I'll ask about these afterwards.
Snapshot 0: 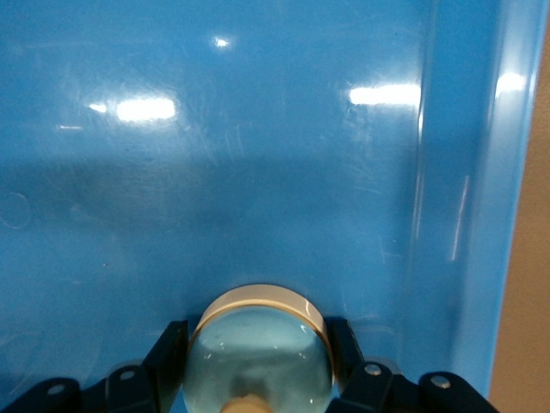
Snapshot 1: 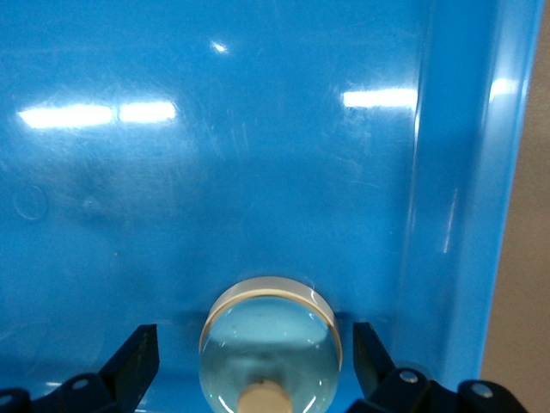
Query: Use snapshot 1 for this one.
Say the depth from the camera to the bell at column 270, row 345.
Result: 12 cm
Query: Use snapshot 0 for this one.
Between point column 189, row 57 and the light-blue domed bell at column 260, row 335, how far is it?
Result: 11 cm
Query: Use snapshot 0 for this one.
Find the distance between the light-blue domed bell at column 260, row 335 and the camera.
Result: 13 cm
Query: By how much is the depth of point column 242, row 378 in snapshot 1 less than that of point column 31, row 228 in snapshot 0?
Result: 3 cm
